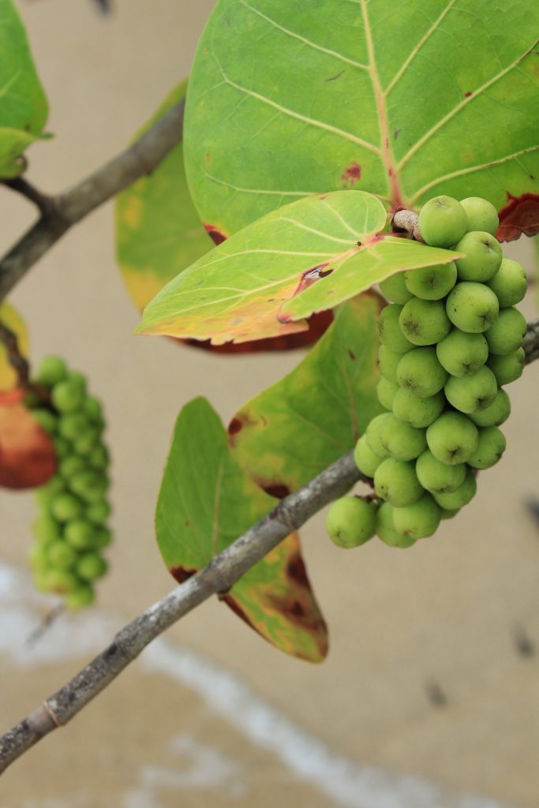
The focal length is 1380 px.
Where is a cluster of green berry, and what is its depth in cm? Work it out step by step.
Position in the image: (438, 380)
Opposite edges: (392, 545), (486, 201)
Apparent size = sqrt((486 - 392)^2 + (545 - 201)^2) = 357 px
Physical size: about 10.9 cm
Distance from the camera = focal length * physical size / apparent size = 1380 * 10.9 / 357 = 42.1 cm
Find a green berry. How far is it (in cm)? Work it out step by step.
Position in the image: (432, 281)
Opposite edges: (406, 286), (456, 275)
Apparent size = sqrt((456 - 406)^2 + (286 - 275)^2) = 51 px
Physical size: about 1.4 cm
Distance from the camera = focal length * physical size / apparent size = 1380 * 1.4 / 51 = 37.9 cm
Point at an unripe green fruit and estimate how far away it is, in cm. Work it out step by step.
Position in the image: (417, 408)
Opposite edges: (393, 405), (442, 409)
Apparent size = sqrt((442 - 393)^2 + (409 - 405)^2) = 49 px
Physical size: about 1.5 cm
Distance from the camera = focal length * physical size / apparent size = 1380 * 1.5 / 49 = 42.2 cm
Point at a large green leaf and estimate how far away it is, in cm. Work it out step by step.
Position in the image: (285, 271)
Opposite edges: (137, 329), (455, 254)
Apparent size = sqrt((455 - 137)^2 + (329 - 254)^2) = 327 px
Physical size: about 9.2 cm
Distance from the camera = focal length * physical size / apparent size = 1380 * 9.2 / 327 = 38.8 cm
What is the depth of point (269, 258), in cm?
39.7
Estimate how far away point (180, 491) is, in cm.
54.3
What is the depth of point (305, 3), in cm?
46.0
